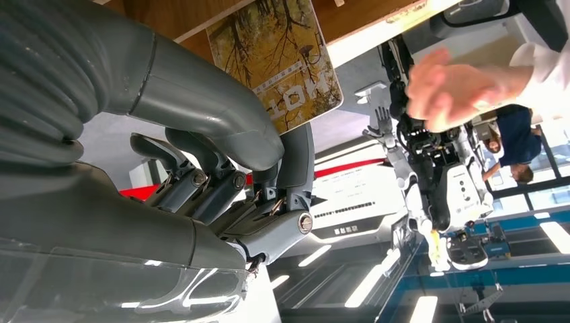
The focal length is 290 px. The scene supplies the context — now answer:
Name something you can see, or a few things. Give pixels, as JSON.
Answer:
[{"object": "room key card", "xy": [281, 60]}]

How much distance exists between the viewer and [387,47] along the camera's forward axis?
203.2 centimetres

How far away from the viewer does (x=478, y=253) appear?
180.1 centimetres

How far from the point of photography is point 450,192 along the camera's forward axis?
5.772ft

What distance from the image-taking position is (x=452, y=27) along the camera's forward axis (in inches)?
33.56

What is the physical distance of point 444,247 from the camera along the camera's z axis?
182.5cm

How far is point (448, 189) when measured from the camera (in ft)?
5.77
